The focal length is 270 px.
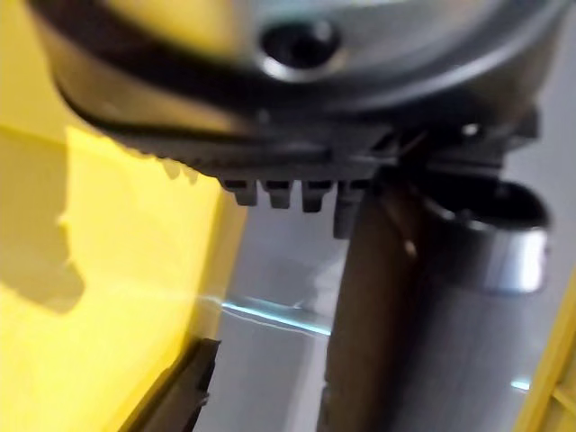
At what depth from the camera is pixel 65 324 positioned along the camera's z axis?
4.81 inches

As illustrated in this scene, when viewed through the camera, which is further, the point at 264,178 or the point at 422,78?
the point at 264,178

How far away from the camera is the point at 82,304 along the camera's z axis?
0.129 meters

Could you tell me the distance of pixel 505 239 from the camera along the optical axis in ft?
0.129

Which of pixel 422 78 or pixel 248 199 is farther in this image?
pixel 248 199

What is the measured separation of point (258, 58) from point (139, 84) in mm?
21

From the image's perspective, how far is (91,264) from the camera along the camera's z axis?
0.129 metres

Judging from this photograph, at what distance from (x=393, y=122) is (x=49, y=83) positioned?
0.367 feet

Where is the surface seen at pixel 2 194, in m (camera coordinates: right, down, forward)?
(-0.096, -0.011, 0.085)

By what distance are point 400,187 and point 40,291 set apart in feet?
0.450

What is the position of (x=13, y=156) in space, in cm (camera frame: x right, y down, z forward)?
(-9.3, -2.4, 8.5)

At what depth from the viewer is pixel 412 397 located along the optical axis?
48 mm

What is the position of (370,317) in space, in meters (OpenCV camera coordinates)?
(0.014, 0.018, 0.055)

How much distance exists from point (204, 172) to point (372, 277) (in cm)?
5.5

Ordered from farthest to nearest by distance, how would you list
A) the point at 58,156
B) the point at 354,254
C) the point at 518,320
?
the point at 58,156, the point at 354,254, the point at 518,320

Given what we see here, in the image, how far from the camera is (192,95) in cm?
4.6

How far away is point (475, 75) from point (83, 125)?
131mm

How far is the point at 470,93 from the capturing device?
45mm

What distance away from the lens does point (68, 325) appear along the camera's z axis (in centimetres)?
12.4

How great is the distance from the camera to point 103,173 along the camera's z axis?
0.407 ft

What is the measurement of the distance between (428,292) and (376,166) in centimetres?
3.4

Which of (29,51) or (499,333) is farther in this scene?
(29,51)

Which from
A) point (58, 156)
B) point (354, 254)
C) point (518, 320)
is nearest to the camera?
point (518, 320)
